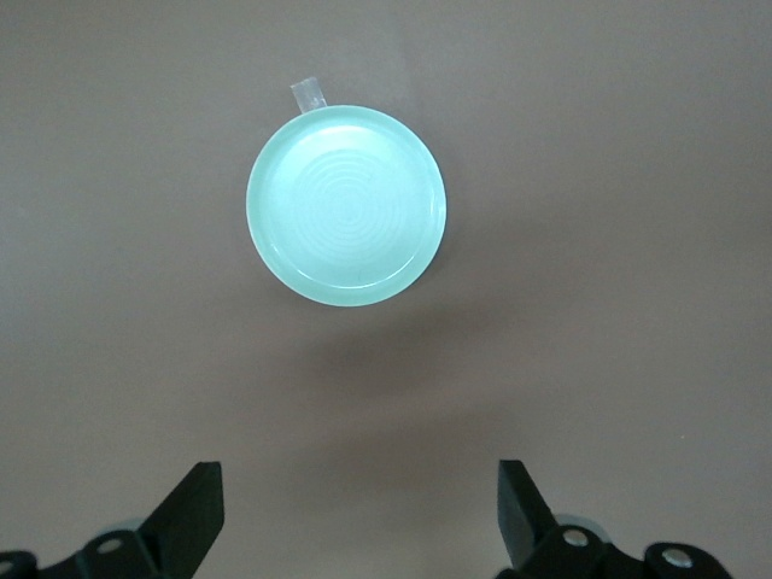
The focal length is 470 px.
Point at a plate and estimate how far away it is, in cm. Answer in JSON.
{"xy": [346, 189], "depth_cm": 43.5}
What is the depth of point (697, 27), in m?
0.409
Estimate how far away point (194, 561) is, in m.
0.130
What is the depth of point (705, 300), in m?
0.477
